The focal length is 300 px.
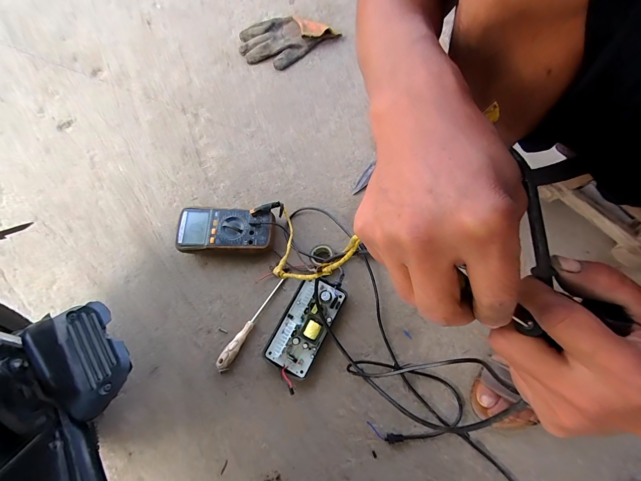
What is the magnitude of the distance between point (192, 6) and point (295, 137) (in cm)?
49.8

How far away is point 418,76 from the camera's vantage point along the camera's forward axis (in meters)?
0.19

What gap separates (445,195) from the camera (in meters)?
0.14

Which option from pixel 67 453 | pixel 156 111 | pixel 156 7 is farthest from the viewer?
pixel 156 7

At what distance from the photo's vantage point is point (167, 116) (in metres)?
0.72

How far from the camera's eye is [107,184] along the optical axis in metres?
0.67

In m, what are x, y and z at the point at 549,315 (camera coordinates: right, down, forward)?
(0.130, 0.043, 0.172)

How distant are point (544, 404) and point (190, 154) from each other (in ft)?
2.39

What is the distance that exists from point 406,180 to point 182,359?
54.9cm

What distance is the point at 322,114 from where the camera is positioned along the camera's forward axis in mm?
684

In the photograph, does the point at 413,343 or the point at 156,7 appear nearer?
the point at 413,343

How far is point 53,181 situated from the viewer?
2.216ft

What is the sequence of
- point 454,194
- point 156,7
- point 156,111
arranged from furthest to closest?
1. point 156,7
2. point 156,111
3. point 454,194

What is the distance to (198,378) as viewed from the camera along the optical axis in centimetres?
54.0

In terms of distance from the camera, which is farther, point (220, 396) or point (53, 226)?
point (53, 226)

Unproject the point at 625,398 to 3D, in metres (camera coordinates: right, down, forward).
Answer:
(0.155, 0.080, 0.153)

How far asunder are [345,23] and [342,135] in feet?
1.09

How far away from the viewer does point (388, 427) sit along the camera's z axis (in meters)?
0.48

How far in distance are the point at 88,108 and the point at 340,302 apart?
75.4 centimetres

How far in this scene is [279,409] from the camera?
504 millimetres

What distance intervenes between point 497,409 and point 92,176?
895mm

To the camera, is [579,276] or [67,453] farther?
[67,453]

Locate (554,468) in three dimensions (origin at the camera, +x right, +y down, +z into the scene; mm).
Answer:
(346, 337, 448)
